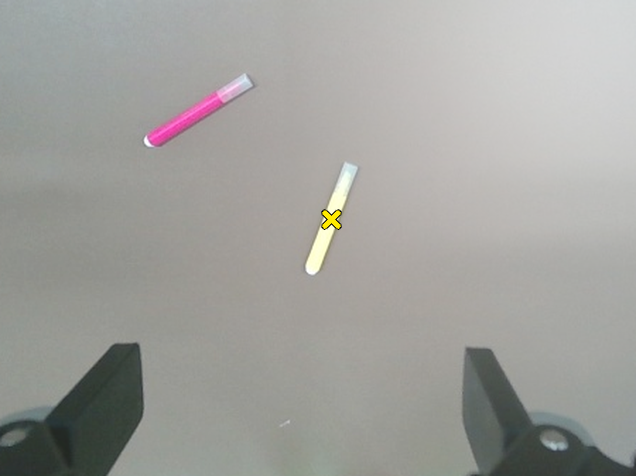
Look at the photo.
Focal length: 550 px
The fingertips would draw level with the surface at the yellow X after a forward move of 436 mm.
